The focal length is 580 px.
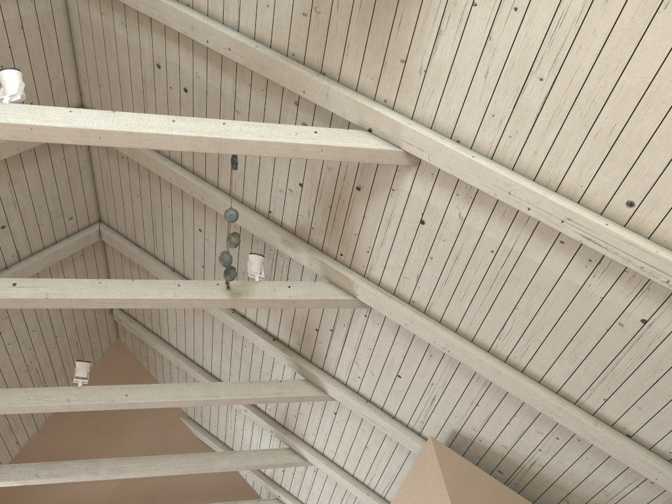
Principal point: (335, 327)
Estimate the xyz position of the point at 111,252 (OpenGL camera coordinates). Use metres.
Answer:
(-1.14, 0.38, -2.95)

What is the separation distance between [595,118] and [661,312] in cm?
53

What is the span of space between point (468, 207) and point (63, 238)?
1969mm

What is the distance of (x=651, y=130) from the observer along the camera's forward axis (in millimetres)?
1259

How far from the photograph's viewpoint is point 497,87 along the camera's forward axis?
1.39m

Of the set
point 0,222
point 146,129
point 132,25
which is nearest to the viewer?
point 146,129

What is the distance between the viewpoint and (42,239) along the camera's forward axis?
2.60 meters

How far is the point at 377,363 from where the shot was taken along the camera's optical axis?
88.2 inches

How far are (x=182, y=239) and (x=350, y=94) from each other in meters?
1.19

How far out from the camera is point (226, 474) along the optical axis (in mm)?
3597

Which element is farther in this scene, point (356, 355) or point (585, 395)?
point (356, 355)

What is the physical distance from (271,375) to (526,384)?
1295mm

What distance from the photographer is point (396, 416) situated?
7.75ft

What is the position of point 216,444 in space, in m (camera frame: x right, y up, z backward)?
(-0.72, -0.71, -3.48)

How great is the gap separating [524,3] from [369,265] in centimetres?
91

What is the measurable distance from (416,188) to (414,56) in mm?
360

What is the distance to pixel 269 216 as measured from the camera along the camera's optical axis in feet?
6.94

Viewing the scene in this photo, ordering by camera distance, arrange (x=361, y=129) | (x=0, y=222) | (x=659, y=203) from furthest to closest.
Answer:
(x=0, y=222) > (x=361, y=129) > (x=659, y=203)

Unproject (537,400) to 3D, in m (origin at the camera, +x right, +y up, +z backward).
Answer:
(0.64, -0.23, -1.83)

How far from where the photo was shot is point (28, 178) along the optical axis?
237 cm

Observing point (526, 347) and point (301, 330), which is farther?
point (301, 330)

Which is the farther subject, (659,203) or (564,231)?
(564,231)

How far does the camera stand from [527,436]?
2.00 meters
